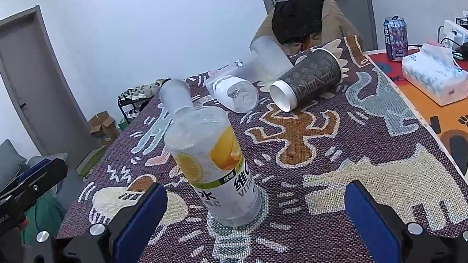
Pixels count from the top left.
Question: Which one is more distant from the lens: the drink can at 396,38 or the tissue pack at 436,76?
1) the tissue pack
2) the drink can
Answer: 2

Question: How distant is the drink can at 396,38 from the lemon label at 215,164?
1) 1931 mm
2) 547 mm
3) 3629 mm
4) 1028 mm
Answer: 2

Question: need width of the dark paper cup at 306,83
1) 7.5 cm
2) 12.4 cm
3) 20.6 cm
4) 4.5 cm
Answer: 1

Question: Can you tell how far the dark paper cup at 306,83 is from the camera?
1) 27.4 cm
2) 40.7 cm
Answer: 2

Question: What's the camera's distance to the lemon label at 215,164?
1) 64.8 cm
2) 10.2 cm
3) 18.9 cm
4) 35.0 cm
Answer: 3

